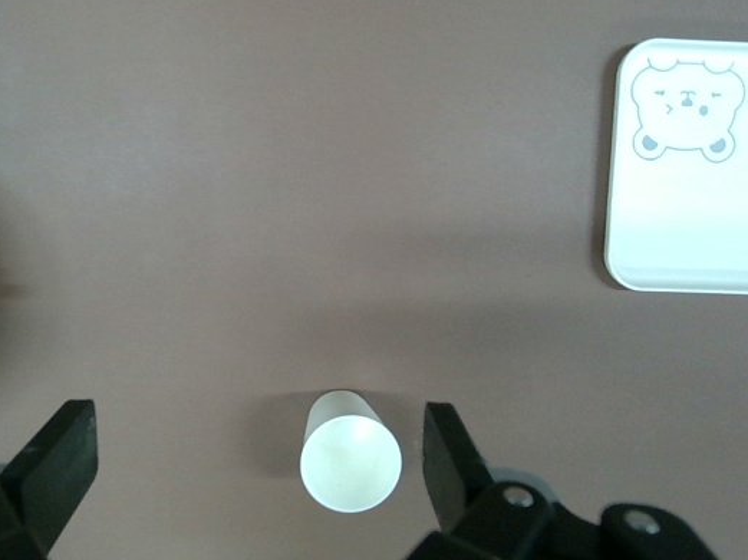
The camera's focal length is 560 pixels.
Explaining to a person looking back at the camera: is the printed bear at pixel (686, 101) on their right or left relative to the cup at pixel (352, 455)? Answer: left
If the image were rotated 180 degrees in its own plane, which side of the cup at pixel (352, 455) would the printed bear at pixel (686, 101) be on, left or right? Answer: left
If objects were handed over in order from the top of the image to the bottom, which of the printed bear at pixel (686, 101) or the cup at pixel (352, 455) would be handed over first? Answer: the printed bear
